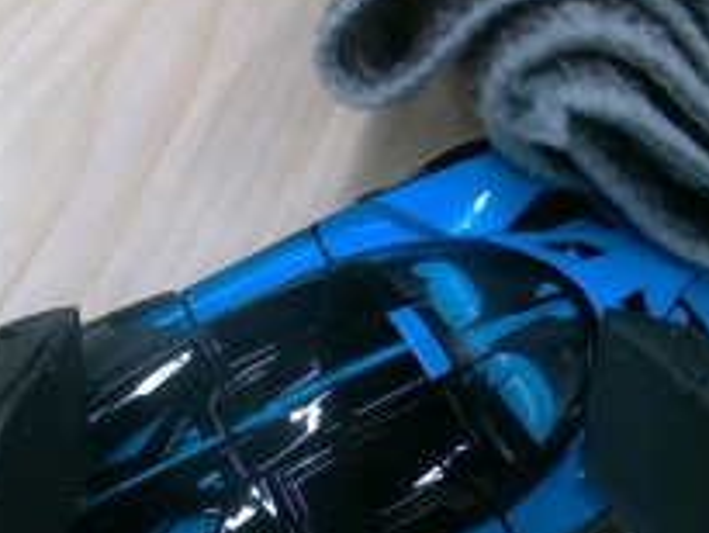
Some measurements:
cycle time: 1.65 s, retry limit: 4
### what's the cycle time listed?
1.65 s

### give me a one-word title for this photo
car

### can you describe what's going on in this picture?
a shiny blue and black toy car sits on a pale wood-grain surface, seen close up from above. a bunched grey cloth covers part of it at the upper right, and two dark gripper fingers show at the left and right edges.

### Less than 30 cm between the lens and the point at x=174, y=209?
yes

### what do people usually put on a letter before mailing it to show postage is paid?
a stamp

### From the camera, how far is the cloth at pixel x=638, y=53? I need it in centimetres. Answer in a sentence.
Relative to the camera, the cloth at pixel x=638, y=53 sits at a depth of 11.5 cm.

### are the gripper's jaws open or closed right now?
they're open

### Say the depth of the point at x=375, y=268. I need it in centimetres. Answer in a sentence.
From the viewpoint of this photo, the point at x=375, y=268 is 12.0 cm away.

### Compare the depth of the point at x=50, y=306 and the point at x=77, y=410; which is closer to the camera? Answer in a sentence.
In this photo, of the point at x=50, y=306 and the point at x=77, y=410, the one closer to the camera is the point at x=77, y=410.

